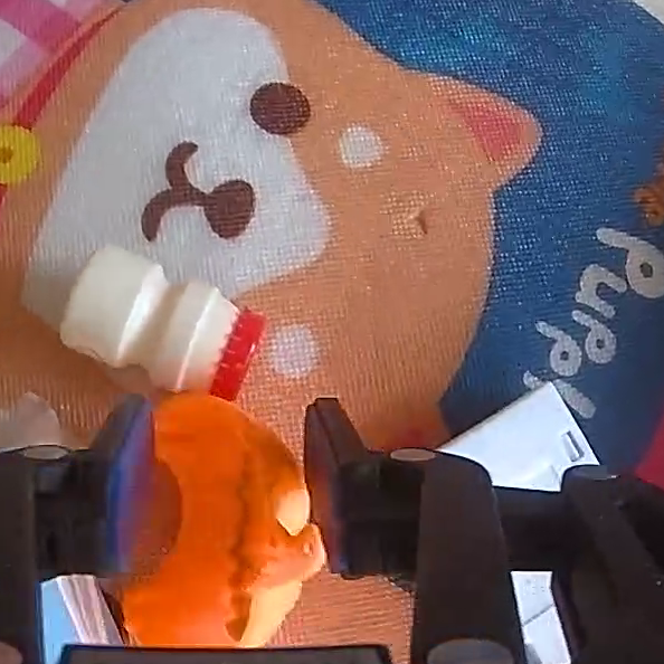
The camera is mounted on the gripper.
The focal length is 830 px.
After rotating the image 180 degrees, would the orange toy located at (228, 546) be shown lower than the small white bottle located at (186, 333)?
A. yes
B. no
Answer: B.
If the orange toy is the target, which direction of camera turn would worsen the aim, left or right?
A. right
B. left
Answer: A.
